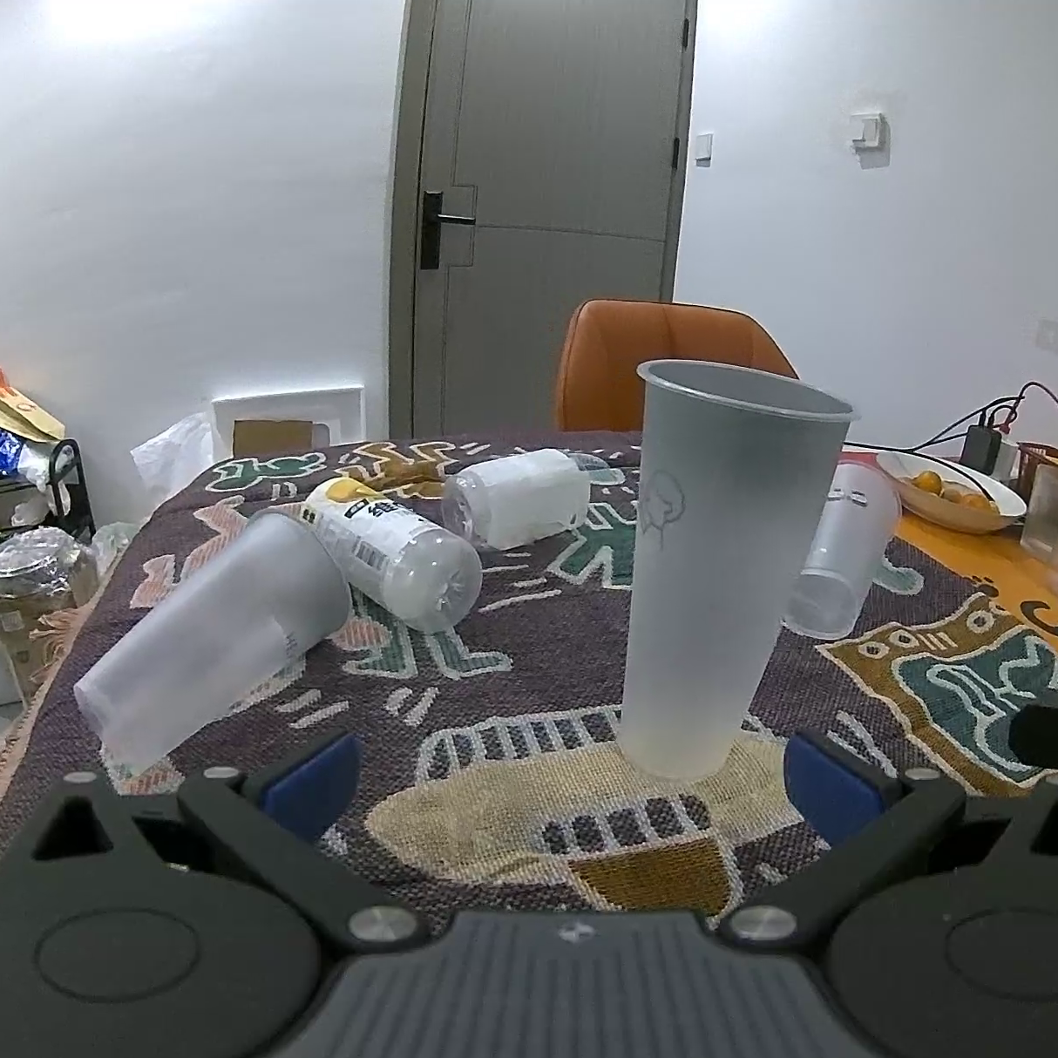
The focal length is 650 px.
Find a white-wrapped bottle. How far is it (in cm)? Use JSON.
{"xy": [520, 498], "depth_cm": 46.0}
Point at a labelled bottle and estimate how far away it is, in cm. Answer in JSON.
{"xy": [398, 554], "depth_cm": 36.0}
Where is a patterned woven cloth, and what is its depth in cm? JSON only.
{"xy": [886, 695], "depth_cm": 35.2}
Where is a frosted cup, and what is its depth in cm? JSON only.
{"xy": [220, 624], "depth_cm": 28.4}
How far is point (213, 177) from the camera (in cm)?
129.0
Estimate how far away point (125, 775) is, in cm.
24.8
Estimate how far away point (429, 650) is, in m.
0.367
